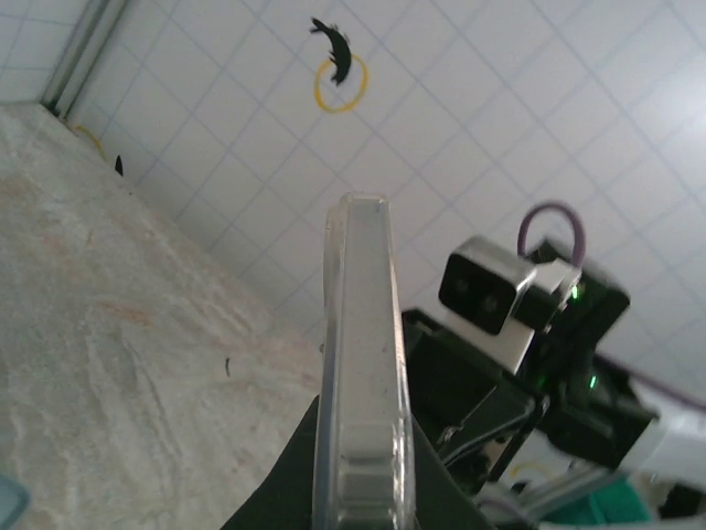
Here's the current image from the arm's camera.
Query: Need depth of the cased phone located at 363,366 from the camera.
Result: Estimated at 2.6in.
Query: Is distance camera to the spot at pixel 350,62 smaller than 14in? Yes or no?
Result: no
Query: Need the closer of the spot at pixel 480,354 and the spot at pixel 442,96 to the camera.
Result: The spot at pixel 480,354 is nearer.
